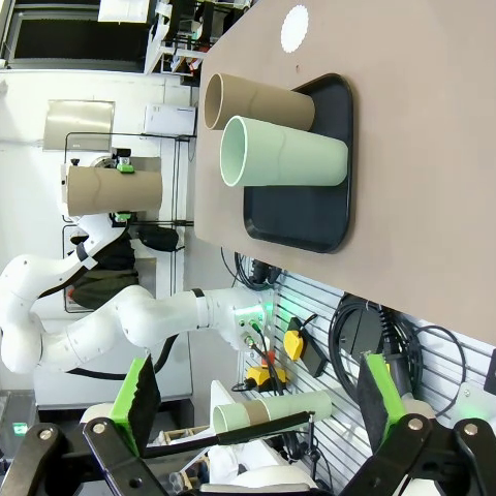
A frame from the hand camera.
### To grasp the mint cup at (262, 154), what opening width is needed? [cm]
Roughly 7.3 centimeters.

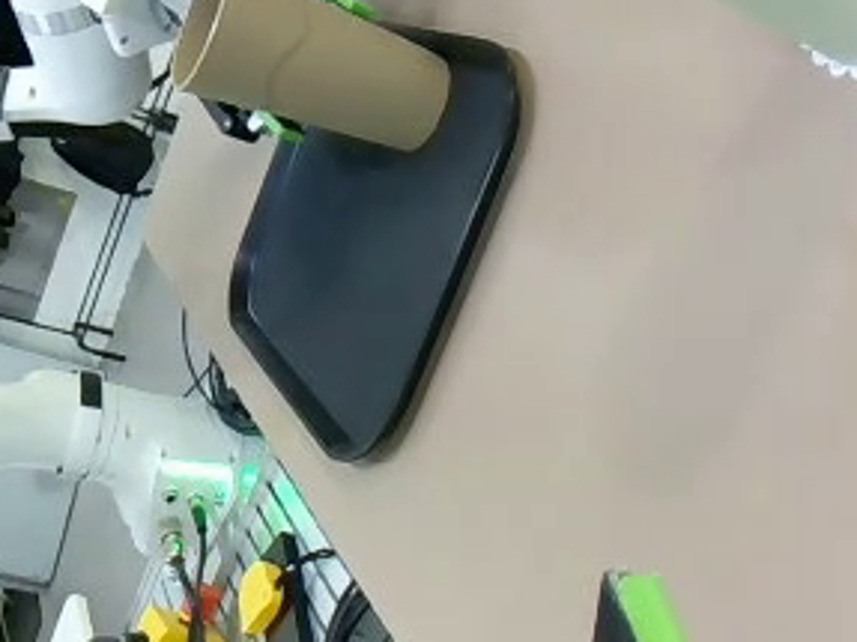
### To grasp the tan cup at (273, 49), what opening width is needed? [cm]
Roughly 7.1 centimeters.

